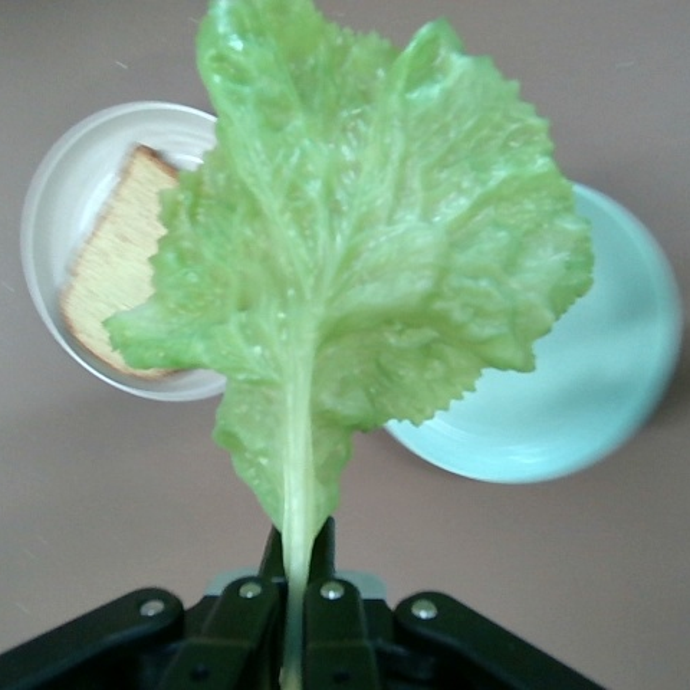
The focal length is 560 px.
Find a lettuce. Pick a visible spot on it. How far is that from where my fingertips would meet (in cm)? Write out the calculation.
Where the fingertips would meet: pixel (307, 550), depth ≈ 16.4 cm
Lettuce: pixel (355, 243), depth ≈ 13.1 cm
Ahead = object depth − fingertip depth = 13.1 − 16.4 = -3.3 cm
Right of the fingertips ≈ 1.3 cm
Down from the fingertips ≈ -8.4 cm
Total distance = √(ahead² + right² + down²) = √((-3.3)² + 1.3² + (-8.4)²) = 9.1 cm
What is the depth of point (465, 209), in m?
0.136
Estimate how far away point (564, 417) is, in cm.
37.5
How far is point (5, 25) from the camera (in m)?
0.390
